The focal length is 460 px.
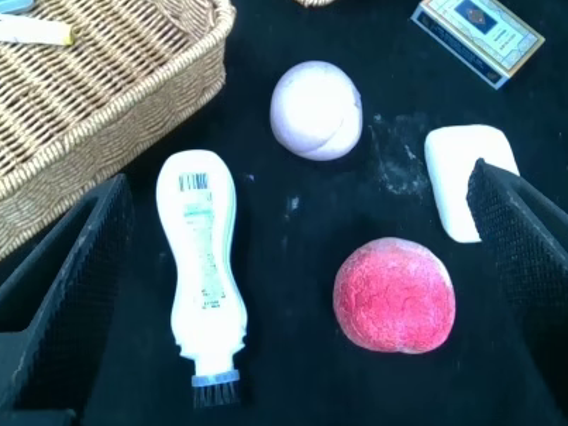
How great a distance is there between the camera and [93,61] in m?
0.32

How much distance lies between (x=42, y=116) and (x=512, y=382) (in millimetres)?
357

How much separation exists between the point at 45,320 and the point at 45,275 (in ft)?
0.04

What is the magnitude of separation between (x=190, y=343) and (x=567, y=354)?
19.4cm

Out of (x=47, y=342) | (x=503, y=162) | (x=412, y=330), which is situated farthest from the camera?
(x=503, y=162)

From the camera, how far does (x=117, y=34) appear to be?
32.9cm

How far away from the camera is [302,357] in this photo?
28.5cm

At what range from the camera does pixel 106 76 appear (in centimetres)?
31.6

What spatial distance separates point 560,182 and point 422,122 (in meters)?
0.12

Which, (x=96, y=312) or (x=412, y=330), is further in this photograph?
(x=412, y=330)

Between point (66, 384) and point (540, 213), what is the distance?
0.10 metres

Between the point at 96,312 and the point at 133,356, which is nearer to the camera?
the point at 96,312

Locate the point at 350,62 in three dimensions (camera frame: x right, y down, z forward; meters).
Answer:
(0.054, -0.122, 0.369)

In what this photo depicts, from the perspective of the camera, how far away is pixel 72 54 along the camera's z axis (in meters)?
0.32

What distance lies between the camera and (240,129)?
1.084 ft

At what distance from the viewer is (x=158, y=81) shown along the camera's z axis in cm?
25.5

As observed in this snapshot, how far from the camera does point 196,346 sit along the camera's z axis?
24.5 centimetres

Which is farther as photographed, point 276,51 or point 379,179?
point 276,51

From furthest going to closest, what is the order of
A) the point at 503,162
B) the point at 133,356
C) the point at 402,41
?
the point at 402,41 → the point at 503,162 → the point at 133,356

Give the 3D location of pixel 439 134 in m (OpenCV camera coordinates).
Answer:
(0.115, -0.058, 0.341)

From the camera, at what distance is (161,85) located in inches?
10.27

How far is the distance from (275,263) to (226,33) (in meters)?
0.15

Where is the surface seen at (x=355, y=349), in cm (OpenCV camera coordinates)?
(4.5, 8.6, 29.3)
